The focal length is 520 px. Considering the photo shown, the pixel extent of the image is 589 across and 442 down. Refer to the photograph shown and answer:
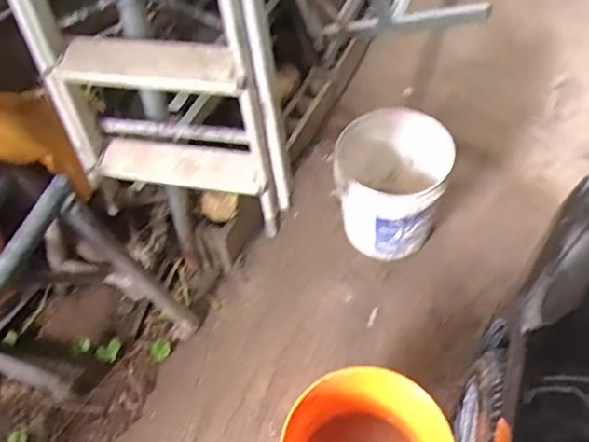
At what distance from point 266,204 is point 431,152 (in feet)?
2.123

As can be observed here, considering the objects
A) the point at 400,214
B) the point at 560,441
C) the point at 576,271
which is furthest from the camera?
the point at 400,214

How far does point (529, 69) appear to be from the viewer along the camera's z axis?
76.68 inches

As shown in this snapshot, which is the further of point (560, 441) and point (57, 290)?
point (57, 290)

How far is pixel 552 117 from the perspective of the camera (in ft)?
5.834

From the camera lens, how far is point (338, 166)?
1518 millimetres

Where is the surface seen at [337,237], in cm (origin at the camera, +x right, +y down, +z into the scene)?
(13.1, 4.9, 158.3)

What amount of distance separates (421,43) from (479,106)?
1.140 ft

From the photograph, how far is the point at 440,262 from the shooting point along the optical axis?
1.466 metres

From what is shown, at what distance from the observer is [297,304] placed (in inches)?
57.82

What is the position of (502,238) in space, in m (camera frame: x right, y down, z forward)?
(0.576, 0.048, 1.447)

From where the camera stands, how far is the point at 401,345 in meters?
1.359

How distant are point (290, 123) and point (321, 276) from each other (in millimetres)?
579

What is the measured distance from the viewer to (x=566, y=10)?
6.966 ft

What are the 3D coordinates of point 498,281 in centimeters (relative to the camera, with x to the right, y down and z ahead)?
(55.1, 16.3, 141.6)

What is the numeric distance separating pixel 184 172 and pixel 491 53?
151.0 cm

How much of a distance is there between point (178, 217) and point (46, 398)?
56.9cm

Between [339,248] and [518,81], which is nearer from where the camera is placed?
[339,248]

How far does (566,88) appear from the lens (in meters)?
1.844

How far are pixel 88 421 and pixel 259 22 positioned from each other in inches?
40.93

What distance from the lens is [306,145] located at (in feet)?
6.125

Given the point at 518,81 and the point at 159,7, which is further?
the point at 518,81

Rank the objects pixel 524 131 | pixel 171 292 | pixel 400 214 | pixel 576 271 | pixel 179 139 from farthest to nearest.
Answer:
pixel 524 131 → pixel 171 292 → pixel 400 214 → pixel 179 139 → pixel 576 271
